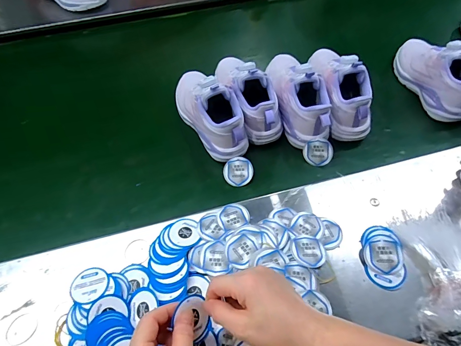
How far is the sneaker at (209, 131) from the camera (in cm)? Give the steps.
Edge pixels: (183, 74), (244, 154)
Real size parallel to the image plane ≈ 17.6 cm
Apparent size = √((244 - 183)² + (154 - 74)²) = 101 px
Focal length ≈ 320 px
Depth = focal length × real size / apparent size = 320 × 17.6 / 101 = 55.8 cm
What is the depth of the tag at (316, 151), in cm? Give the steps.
Edge pixels: (302, 152), (333, 152)
Real size parallel to the image plane ≈ 5.3 cm
Apparent size = 333 - 302 = 31 px
Depth = focal length × real size / apparent size = 320 × 5.3 / 31 = 54.7 cm
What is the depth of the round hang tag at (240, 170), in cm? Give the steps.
Edge pixels: (222, 171), (253, 171)
Real size parallel to the image plane ≈ 5.2 cm
Apparent size = 253 - 222 = 31 px
Depth = focal length × real size / apparent size = 320 × 5.2 / 31 = 53.7 cm
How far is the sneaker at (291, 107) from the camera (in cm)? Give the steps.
Edge pixels: (275, 55), (304, 147)
Real size parallel to the image plane ≈ 17.0 cm
Apparent size = √((304 - 275)² + (147 - 55)²) = 96 px
Depth = focal length × real size / apparent size = 320 × 17.0 / 96 = 56.7 cm
